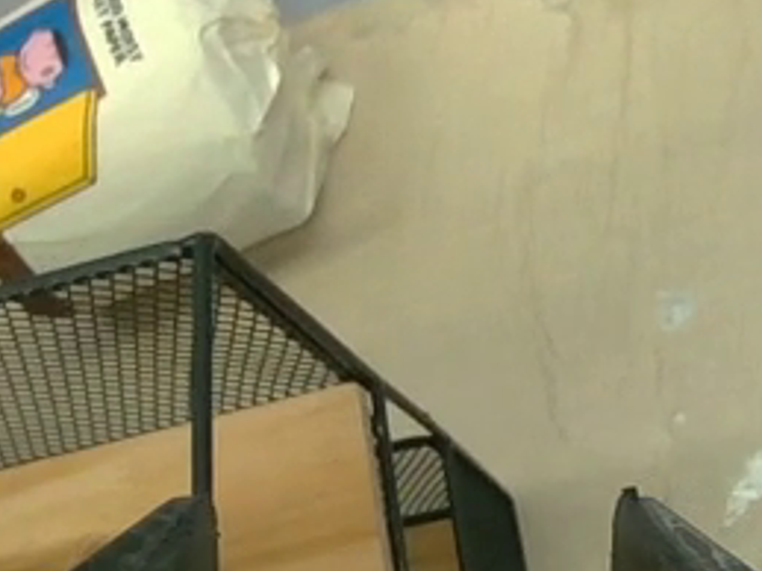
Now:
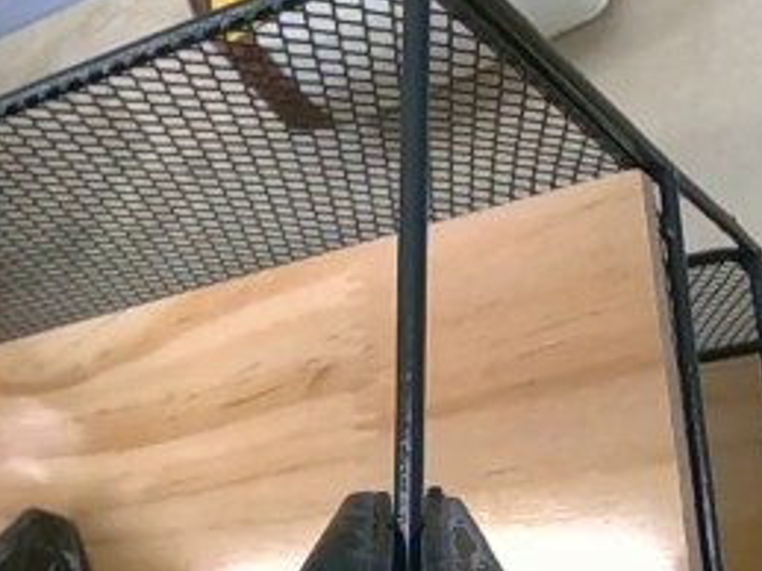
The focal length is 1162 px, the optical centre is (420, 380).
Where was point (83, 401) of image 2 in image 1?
out of view
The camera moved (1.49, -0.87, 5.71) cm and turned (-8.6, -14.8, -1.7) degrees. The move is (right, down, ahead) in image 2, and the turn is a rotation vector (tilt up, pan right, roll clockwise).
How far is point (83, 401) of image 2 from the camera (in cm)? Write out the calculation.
In image 1: out of view, so can't triangulate
Depth by eye ~ 27.3 cm
